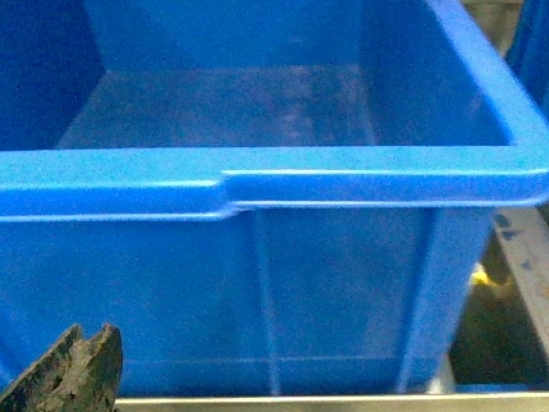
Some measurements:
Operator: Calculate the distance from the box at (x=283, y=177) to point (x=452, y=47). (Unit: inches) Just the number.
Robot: 5.1
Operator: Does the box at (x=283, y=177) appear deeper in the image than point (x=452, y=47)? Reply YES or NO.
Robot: NO
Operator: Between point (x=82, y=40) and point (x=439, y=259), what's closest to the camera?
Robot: point (x=439, y=259)
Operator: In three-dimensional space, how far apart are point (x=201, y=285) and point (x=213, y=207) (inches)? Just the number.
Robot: 2.3
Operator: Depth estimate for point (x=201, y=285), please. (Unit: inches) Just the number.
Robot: 8.2
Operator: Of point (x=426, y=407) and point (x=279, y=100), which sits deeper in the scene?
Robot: point (x=279, y=100)
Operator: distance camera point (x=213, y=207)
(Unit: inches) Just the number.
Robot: 6.4
